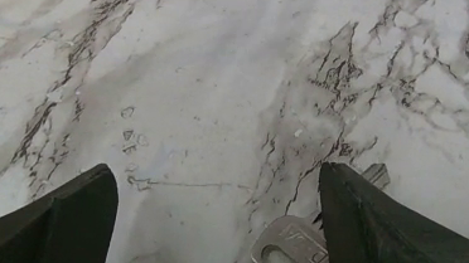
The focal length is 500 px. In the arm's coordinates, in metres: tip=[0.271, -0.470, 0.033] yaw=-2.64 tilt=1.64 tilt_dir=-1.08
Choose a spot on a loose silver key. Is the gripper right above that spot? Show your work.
Loose silver key: at (290, 257)
Going straight down, the gripper lands at: (228, 205)
Offset right in the image: about 0.019 m
Offset up in the image: about -0.021 m
Image right, in the arm's axes = (cos(yaw), sin(yaw)) = (cos(-2.64), sin(-2.64)) = (-0.877, -0.481)
Image up, in the arm's axes = (-sin(yaw), cos(yaw)) = (0.481, -0.877)
Move = offset right * image right + offset up * image up = 0.019 * (-0.877, -0.481) + (-0.021) * (0.481, -0.877) = (-0.027, 0.009) m
Target = tip + move = (0.271, -0.470) + (-0.027, 0.009) = (0.244, -0.461) m
Length of the move = sqrt((-0.027)^2 + 0.009^2) = 0.028 m
Lined up (within 0.02 m)? 0.028 >= 0.02, so no
